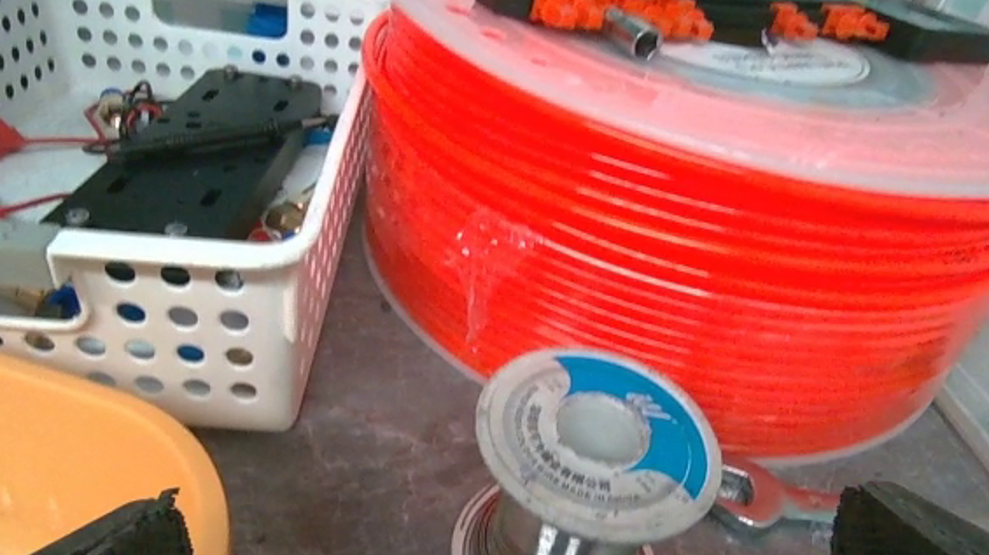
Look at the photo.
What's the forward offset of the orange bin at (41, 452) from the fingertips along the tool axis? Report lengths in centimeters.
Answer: 5.6 centimeters
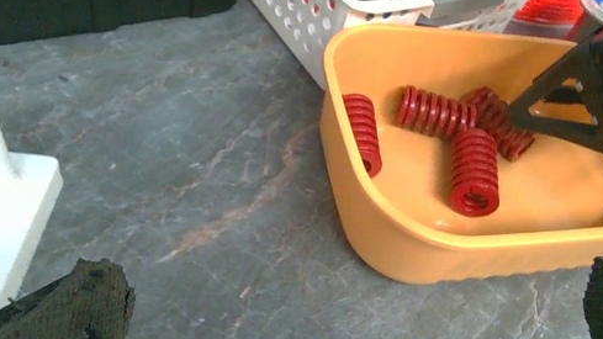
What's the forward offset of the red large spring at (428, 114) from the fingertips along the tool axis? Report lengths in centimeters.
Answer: 23.8 centimeters
